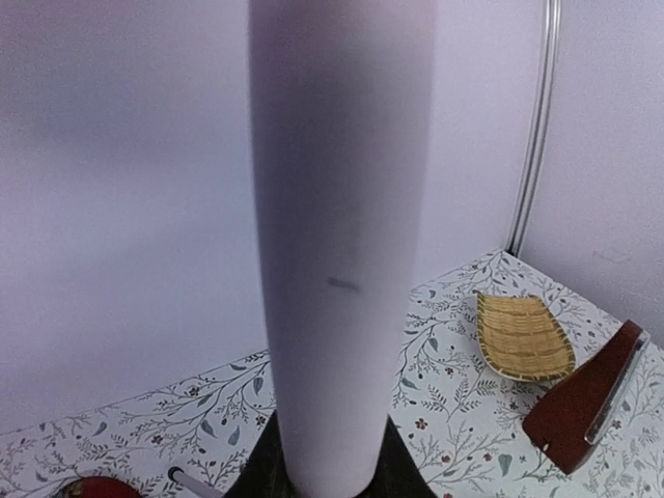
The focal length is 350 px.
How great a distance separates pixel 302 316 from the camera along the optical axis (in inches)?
1.73

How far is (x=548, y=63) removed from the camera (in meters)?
0.586

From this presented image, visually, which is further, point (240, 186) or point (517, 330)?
point (517, 330)

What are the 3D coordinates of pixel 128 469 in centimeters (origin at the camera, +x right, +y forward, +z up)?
(-25.1, 33.2, -28.2)

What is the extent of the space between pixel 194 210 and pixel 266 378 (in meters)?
0.261

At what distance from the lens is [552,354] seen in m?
0.479

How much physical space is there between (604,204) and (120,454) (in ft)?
3.131

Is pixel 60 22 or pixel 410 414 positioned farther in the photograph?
pixel 410 414

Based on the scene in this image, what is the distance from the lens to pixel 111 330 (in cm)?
37.7

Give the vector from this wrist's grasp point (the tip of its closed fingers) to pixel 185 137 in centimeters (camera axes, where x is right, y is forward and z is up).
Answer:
(-15.1, 24.6, 16.4)

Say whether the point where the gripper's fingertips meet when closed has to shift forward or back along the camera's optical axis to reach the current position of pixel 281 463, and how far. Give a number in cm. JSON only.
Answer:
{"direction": "back", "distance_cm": 2.4}

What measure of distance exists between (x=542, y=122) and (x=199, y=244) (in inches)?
28.44

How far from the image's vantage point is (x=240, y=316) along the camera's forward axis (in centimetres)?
47.8

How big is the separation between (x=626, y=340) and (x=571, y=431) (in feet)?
0.441

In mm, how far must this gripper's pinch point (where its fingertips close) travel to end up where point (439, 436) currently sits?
385

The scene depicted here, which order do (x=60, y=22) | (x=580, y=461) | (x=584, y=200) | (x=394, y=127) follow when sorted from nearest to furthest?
(x=394, y=127) < (x=60, y=22) < (x=580, y=461) < (x=584, y=200)

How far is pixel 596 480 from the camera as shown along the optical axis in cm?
29.4

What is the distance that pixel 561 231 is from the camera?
2.298 feet

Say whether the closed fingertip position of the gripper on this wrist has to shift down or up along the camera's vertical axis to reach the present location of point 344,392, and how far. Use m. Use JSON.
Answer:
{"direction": "up", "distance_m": 0.031}

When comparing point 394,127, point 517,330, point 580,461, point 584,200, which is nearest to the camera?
point 394,127

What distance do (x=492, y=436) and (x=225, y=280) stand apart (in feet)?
1.339

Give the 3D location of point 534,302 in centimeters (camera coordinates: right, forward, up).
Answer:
(38.3, 57.7, -10.8)

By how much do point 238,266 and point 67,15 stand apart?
0.353 m

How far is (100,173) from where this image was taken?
0.304 m

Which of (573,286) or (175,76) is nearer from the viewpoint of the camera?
(175,76)

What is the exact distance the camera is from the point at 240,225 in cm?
42.0

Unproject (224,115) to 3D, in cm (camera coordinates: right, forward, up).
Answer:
(-11.2, 35.2, 13.8)
